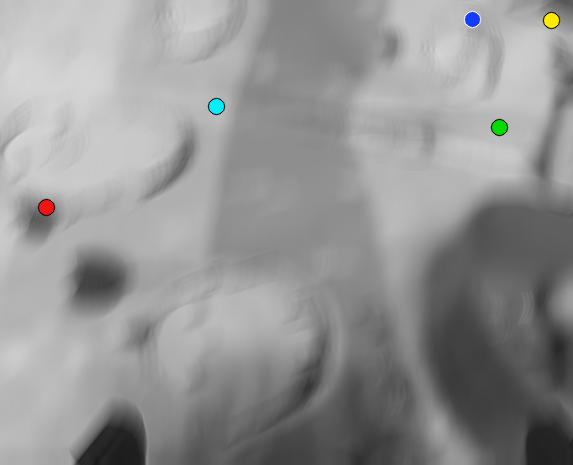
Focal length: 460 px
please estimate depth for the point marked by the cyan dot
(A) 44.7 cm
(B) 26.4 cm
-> (A) 44.7 cm
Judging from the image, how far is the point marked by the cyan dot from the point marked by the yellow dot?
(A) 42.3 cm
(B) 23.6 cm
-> (A) 42.3 cm
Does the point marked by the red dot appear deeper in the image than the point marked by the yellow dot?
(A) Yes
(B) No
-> (B) No
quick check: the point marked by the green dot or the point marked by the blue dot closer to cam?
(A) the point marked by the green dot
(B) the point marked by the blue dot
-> (B) the point marked by the blue dot
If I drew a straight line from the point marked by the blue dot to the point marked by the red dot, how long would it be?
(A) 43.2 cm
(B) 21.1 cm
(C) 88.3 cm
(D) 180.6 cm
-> (A) 43.2 cm
